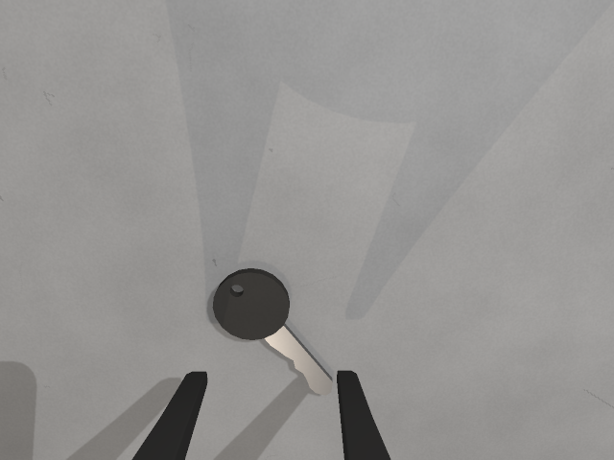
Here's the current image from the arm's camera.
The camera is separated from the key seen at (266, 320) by 0.124 metres.
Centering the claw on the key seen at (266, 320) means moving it 0.002 metres to the left and 0.011 metres up.
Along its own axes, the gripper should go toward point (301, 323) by 0.008 metres to the right and 0.008 metres up.
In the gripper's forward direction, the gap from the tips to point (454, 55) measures 0.019 metres.
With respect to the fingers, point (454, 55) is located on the right.
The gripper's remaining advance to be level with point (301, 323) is 0.015 metres.
